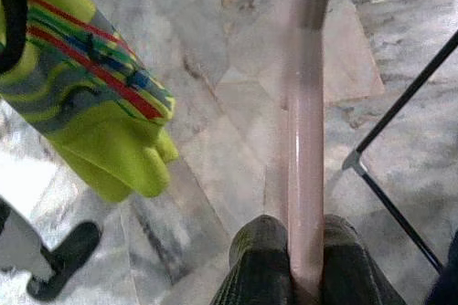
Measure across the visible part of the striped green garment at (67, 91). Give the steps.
True span ~ 11.0 cm
Opposite edges: (34, 129), (119, 34)
Apparent span = sqrt((119 - 34)**2 + (129 - 34)**2) = 127 px
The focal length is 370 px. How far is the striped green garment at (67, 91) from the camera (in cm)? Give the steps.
Distance from the camera = focal length * true span / apparent span = 370 * 11.0 / 127 = 32.0 cm
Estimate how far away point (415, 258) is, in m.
0.74
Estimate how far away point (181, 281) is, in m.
0.73
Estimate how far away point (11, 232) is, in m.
0.49
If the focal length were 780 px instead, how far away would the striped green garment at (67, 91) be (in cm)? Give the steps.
Distance from the camera = focal length * true span / apparent span = 780 * 11.0 / 127 = 67.6 cm
